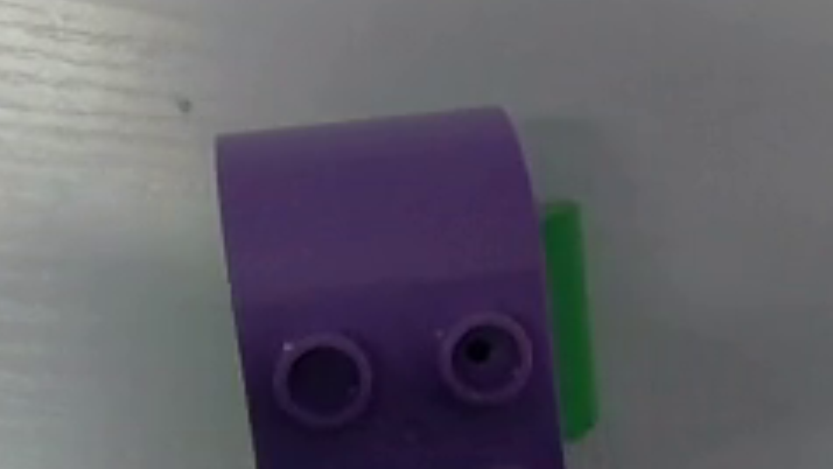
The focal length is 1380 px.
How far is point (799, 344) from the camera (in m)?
0.209
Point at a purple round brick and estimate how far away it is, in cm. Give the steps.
Location: (390, 285)
Endpoints: (251, 410), (552, 370)
Size in pixels = √((552 - 251)² + (410 - 370)²) = 304 px
Real size ≈ 3.0 cm
Depth = focal length × real size / size in pixels = 1380 × 3.0 / 304 = 13.6 cm
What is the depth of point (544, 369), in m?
0.140
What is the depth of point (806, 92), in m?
0.202
